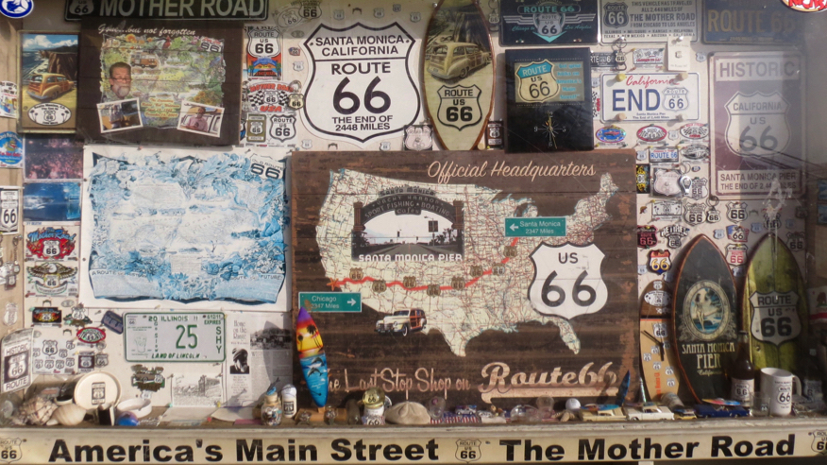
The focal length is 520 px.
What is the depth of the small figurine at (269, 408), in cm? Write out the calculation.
Endpoints: (271, 384), (271, 426)
Actual size ≈ 16.5 cm
Size in pixels = 426 - 384 = 42 px
Distance from the camera = focal length * actual size / size in pixels = 520 * 16.5 / 42 = 204.3 cm
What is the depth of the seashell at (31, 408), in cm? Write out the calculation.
Endpoints: (15, 411), (54, 410)
Actual size ≈ 15.9 cm
Size in pixels = sqrt((54 - 15)^2 + (411 - 410)^2) = 39 px
Distance from the camera = focal length * actual size / size in pixels = 520 * 15.9 / 39 = 212.0 cm
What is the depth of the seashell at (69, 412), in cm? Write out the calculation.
Endpoints: (52, 413), (86, 413)
Actual size ≈ 13.7 cm
Size in pixels = 86 - 52 = 34 px
Distance from the camera = focal length * actual size / size in pixels = 520 * 13.7 / 34 = 209.5 cm
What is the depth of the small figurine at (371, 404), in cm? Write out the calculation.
Endpoints: (373, 387), (373, 425)
Actual size ≈ 15.5 cm
Size in pixels = 425 - 387 = 38 px
Distance from the camera = focal length * actual size / size in pixels = 520 * 15.5 / 38 = 212.1 cm
